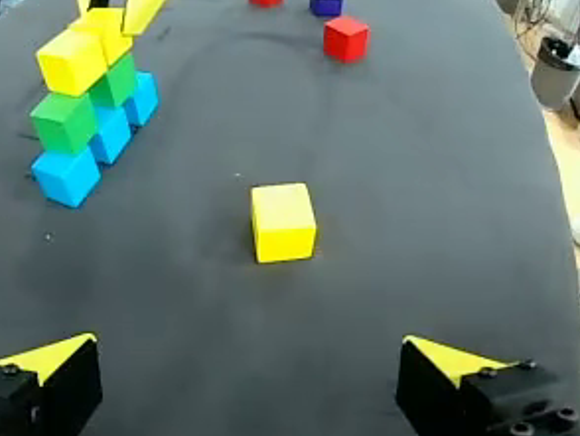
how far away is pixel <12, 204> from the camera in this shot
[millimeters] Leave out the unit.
243
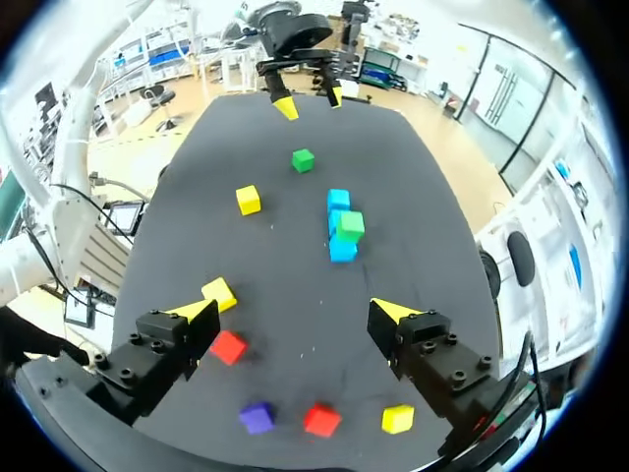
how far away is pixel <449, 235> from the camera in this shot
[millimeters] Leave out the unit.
340
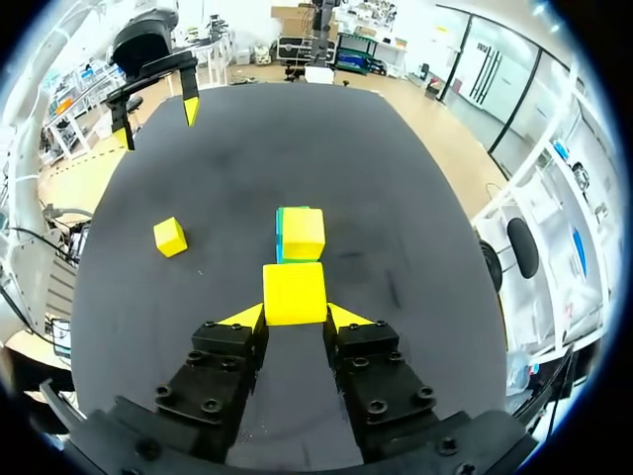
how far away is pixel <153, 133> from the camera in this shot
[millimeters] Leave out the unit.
346
